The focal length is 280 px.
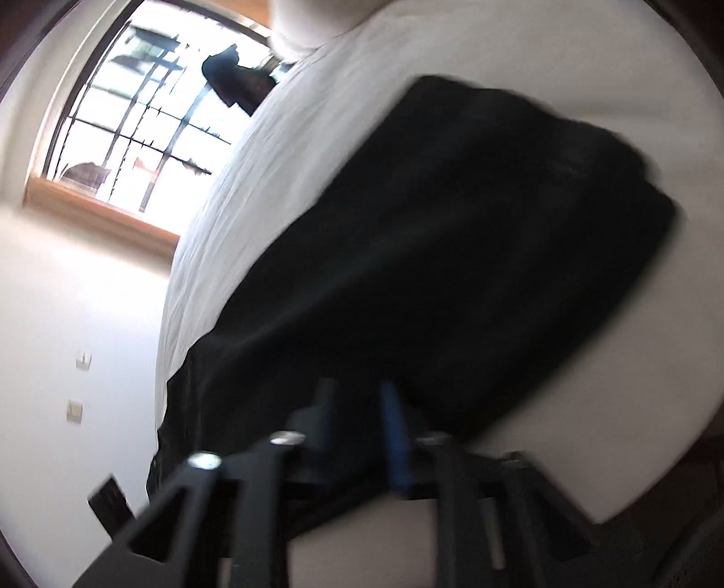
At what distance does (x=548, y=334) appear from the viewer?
8.4 cm

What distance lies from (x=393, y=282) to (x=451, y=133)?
3.75 inches

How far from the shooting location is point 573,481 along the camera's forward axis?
5.9cm

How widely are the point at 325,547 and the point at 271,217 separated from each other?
0.31 m

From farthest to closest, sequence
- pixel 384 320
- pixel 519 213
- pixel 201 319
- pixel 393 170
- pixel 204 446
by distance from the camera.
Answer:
pixel 201 319 > pixel 204 446 > pixel 393 170 > pixel 384 320 > pixel 519 213

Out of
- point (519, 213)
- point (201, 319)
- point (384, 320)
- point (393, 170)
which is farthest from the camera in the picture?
point (201, 319)

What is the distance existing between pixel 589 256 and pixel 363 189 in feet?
0.45

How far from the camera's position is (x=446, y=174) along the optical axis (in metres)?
0.13

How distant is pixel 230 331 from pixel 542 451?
0.25m

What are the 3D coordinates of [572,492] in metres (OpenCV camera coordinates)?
(0.072, 0.065, 0.057)

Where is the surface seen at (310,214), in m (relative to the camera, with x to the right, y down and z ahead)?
(-0.039, -0.061, 0.208)

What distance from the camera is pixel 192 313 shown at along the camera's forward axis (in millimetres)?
444

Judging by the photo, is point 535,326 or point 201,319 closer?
point 535,326

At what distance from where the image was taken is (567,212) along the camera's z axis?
8.7 centimetres

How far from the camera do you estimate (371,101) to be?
0.25 meters

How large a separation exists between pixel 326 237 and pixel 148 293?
2282mm

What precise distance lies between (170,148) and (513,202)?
306.9 cm

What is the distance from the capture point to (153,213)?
2306mm

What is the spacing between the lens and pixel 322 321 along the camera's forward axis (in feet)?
0.49

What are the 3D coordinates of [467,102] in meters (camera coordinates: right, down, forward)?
(0.066, -0.123, 0.139)

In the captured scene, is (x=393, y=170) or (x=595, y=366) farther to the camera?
(x=393, y=170)

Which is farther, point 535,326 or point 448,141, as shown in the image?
point 448,141

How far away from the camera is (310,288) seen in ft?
0.58
